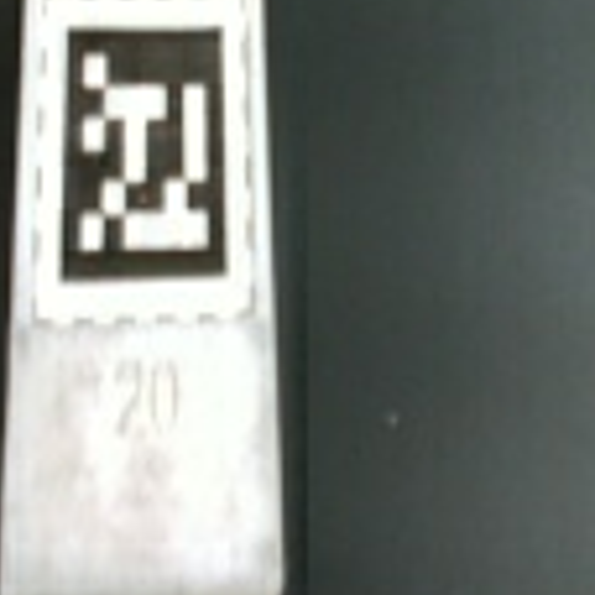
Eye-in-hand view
How much farther off is the spot at column 399, row 28 than the spot at column 49, row 336? Reply in plain English.
=> The spot at column 399, row 28 sits 5.1 centimeters further back.
How much farther off is the spot at column 320, row 294 than the spot at column 117, row 70? Reply in plain English.
=> The spot at column 320, row 294 sits 3.0 centimeters further back.
How much farther off is the spot at column 561, row 7 than the spot at column 143, row 352? Reply in plain English.
=> The spot at column 561, row 7 sits 5.5 centimeters further back.
